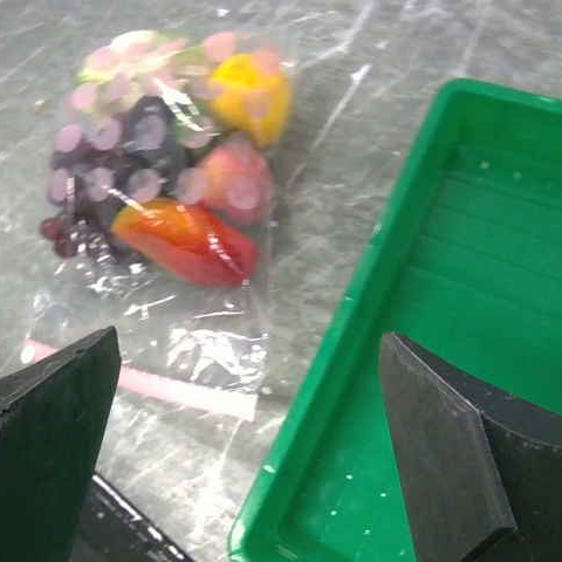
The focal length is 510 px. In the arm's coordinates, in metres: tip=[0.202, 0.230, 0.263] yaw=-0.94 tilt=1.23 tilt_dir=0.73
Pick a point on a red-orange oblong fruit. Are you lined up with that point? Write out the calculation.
Red-orange oblong fruit: at (178, 234)
Where the gripper would land, going straight down: (360, 415)
Error right in the image ≈ -0.118 m
Error up in the image ≈ 0.128 m
Image right, in the arm's axes = (cos(yaw), sin(yaw)) = (cos(-0.94), sin(-0.94)) = (0.590, -0.808)
Image up, in the arm's axes = (-sin(yaw), cos(yaw)) = (0.808, 0.590)
Move = error right * image right + error up * image up = -0.118 * (0.590, -0.808) + 0.128 * (0.808, 0.590) = (0.034, 0.171) m
Target = tip + move = (0.202, 0.230) + (0.034, 0.171) = (0.236, 0.401) m
Length of the move = sqrt(0.034^2 + 0.171^2) = 0.174 m
Lined up (within 0.02 m)? 0.174 >= 0.02, so no
